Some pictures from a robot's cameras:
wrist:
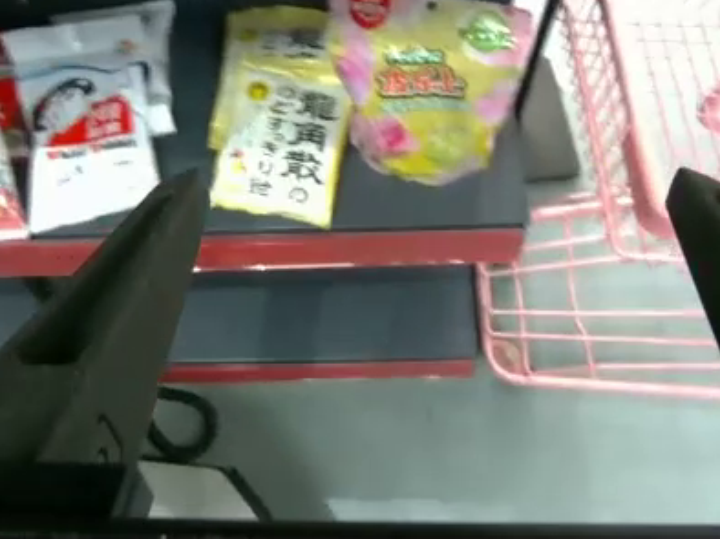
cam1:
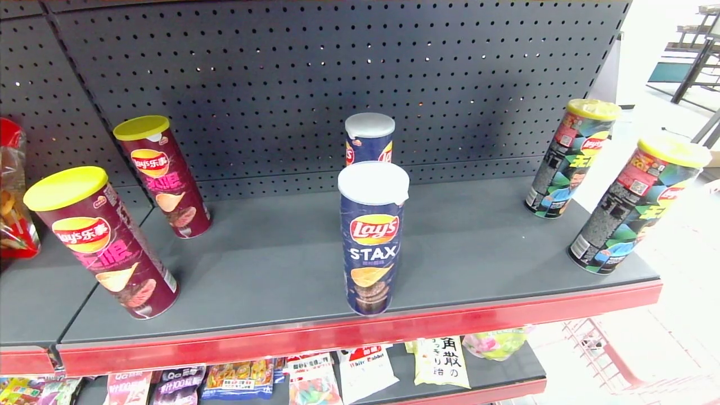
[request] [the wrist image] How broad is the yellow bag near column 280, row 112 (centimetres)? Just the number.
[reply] 12.2
